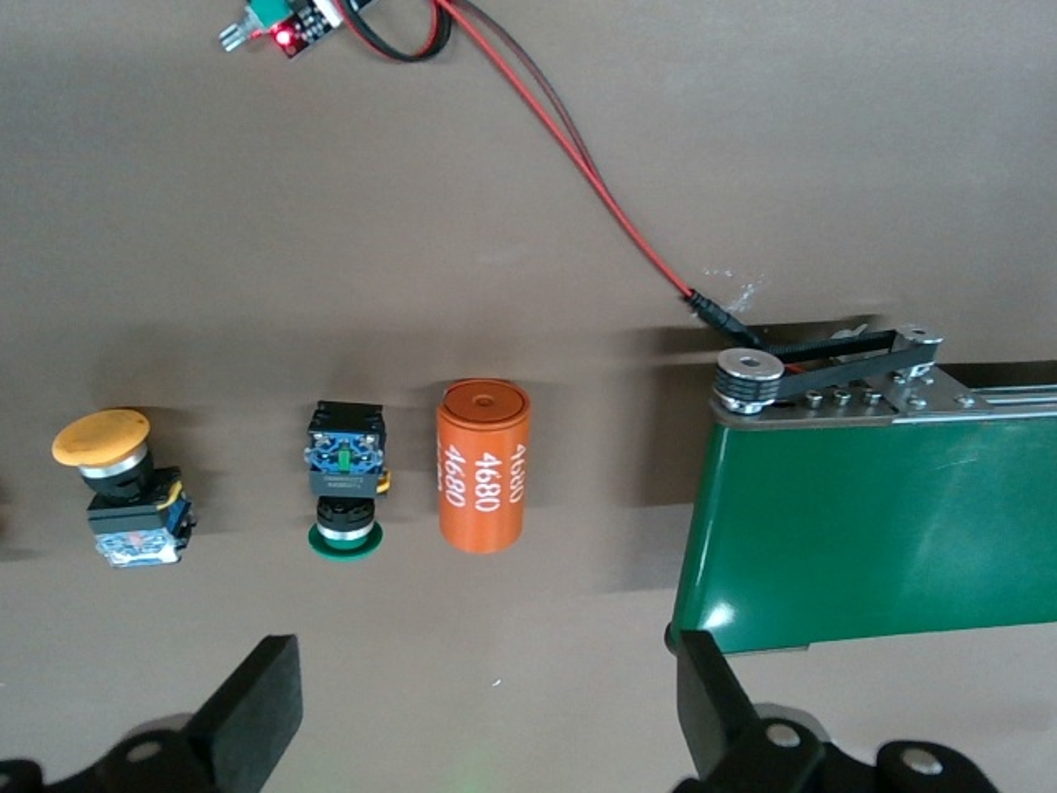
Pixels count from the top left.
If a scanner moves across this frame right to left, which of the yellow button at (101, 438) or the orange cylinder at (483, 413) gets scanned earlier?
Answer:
the orange cylinder
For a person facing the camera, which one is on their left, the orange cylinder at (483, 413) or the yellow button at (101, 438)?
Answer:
the orange cylinder
